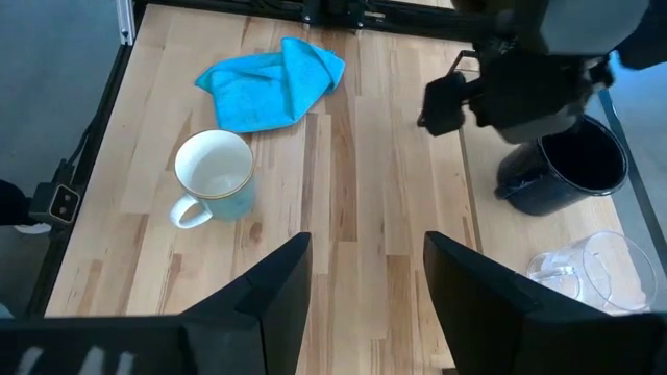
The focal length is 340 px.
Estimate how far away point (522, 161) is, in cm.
38.3
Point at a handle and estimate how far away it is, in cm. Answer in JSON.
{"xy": [186, 202], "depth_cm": 40.8}
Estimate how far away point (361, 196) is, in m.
0.56
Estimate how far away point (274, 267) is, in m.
0.08
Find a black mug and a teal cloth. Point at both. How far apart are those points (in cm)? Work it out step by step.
Black mug: pixel (536, 175), depth: about 36.6 cm
Teal cloth: pixel (265, 86), depth: about 59.3 cm
Difference in the image plane: about 38.3 cm
Depth difference = 59.3 - 36.6 = 22.7 cm
Distance = sqrt(difference in the image plane^2 + depth difference^2) = sqrt(38.3^2 + 22.7^2) = 44.5 cm
